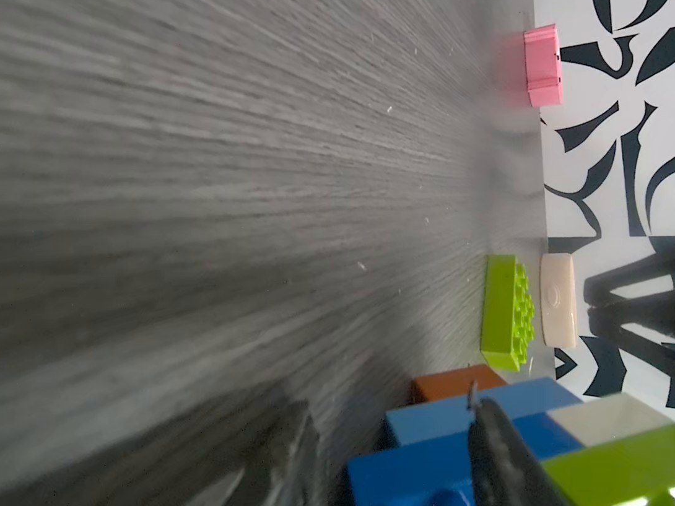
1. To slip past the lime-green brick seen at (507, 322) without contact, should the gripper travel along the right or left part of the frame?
left
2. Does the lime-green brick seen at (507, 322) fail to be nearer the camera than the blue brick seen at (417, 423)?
yes
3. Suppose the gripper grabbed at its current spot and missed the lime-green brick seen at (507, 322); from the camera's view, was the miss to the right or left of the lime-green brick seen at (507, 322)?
left
